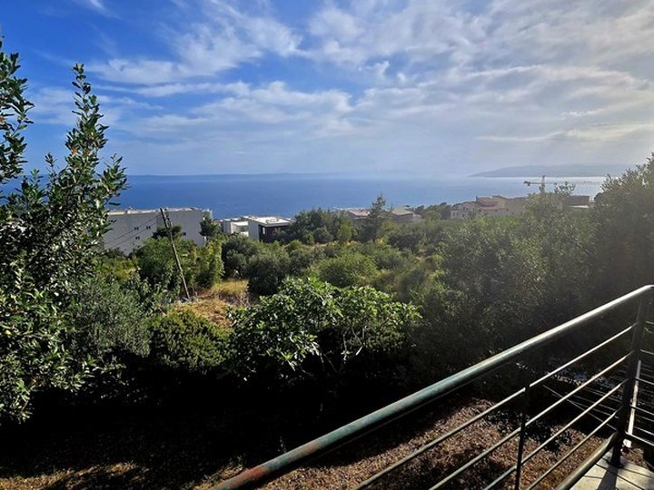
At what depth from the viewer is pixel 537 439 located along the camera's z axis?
5.85 metres

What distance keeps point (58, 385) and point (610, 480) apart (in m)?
4.90

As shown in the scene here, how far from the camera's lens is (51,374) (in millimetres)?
4060

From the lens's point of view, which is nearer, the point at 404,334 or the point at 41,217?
the point at 41,217

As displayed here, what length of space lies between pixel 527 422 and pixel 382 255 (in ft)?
71.9

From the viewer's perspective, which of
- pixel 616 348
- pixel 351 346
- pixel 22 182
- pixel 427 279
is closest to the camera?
pixel 22 182

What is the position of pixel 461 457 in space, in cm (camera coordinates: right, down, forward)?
(209, 331, 617)

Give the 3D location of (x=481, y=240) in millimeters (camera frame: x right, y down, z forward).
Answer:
(2879, -73, 7419)

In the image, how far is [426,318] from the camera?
7329mm

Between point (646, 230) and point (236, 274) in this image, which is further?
point (236, 274)

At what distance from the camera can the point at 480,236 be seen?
7.54 m

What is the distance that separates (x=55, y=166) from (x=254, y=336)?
4.05 m

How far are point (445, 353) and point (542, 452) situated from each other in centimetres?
189

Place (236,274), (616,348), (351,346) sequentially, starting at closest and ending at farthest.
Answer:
1. (616,348)
2. (351,346)
3. (236,274)

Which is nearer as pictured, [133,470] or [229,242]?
[133,470]

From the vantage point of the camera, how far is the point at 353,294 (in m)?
7.28

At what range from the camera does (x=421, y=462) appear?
20.4 ft

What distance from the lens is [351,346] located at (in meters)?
8.10

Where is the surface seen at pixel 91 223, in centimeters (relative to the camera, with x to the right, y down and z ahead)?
(-242, -22, 393)

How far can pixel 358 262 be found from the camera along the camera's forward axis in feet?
58.9

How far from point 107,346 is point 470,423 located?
868cm

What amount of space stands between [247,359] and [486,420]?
4.15m

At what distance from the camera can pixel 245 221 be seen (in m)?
73.3
